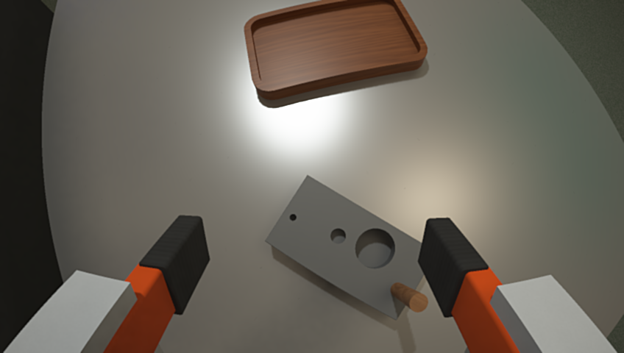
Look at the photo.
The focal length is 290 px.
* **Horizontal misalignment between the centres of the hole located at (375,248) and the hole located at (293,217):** 7 cm
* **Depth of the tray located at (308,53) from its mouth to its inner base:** 1 cm
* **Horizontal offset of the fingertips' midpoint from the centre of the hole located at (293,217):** 4 cm
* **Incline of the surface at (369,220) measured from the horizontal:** 0 degrees
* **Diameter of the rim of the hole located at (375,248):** 3 cm
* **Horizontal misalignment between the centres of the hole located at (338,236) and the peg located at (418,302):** 7 cm
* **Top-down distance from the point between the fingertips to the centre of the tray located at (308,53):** 22 cm
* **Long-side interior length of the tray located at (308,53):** 18 cm
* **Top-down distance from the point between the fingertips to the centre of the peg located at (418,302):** 7 cm
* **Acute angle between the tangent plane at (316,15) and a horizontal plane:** 2 degrees
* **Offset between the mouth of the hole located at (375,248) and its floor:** 2 cm
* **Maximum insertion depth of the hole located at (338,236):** 1 cm
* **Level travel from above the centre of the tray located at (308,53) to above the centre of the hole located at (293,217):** 20 cm
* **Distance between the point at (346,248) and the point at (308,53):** 21 cm
